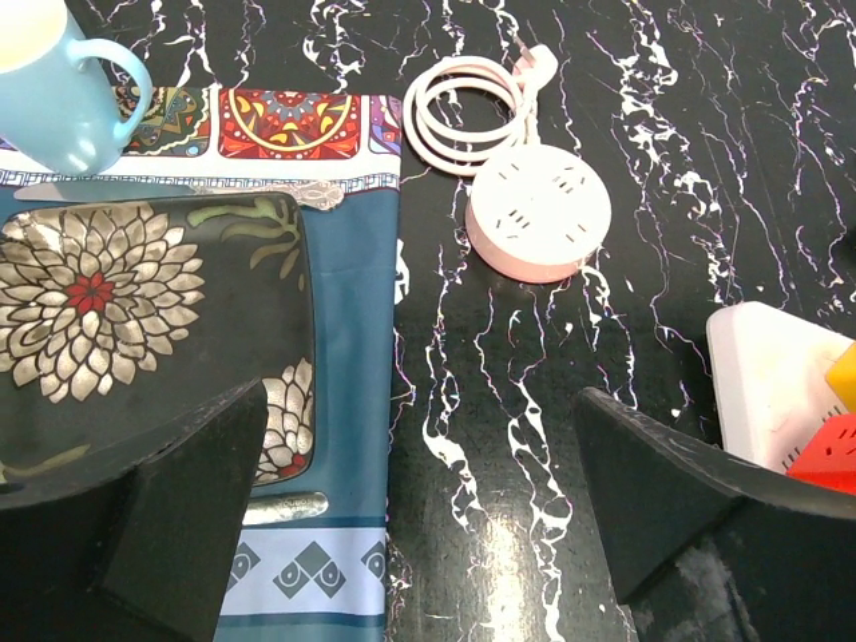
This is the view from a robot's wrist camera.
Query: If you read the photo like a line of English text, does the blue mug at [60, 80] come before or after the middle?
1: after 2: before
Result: 2
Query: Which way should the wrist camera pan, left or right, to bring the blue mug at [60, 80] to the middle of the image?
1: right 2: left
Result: 2
